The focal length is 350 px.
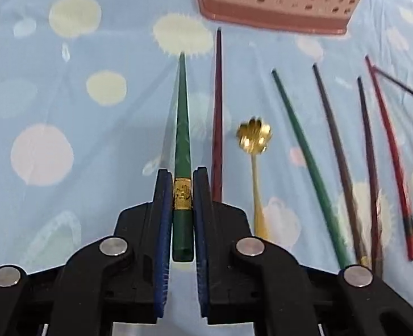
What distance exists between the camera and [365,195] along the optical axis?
0.914 feet

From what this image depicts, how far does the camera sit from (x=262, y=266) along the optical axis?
72mm

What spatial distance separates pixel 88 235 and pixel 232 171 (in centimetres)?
11.5

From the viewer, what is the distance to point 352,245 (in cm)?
25.2

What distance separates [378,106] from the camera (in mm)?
338

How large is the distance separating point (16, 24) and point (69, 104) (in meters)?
0.12

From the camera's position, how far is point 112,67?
286 millimetres

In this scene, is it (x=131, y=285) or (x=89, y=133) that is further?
(x=89, y=133)

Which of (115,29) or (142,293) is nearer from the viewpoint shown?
(142,293)

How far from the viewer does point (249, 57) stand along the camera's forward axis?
1.084 ft

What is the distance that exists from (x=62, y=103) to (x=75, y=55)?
0.06m

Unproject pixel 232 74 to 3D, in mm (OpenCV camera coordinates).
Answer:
(25, -86, 315)

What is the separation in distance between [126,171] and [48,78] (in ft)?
0.35

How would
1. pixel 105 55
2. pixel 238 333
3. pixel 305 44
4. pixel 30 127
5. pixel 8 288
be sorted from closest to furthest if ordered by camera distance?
pixel 8 288 → pixel 238 333 → pixel 30 127 → pixel 105 55 → pixel 305 44

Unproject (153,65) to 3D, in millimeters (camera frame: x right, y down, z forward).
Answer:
(-47, -90, 297)

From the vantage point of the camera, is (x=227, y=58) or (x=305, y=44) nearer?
(x=227, y=58)

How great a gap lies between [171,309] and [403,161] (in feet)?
0.83

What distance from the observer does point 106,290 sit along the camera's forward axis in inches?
2.62

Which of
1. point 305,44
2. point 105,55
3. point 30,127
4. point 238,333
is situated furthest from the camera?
point 305,44

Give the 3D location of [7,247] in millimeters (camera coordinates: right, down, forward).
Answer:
(-123, 57, 194)

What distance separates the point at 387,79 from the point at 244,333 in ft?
1.04

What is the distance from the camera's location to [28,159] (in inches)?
8.93

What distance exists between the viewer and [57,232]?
209 millimetres
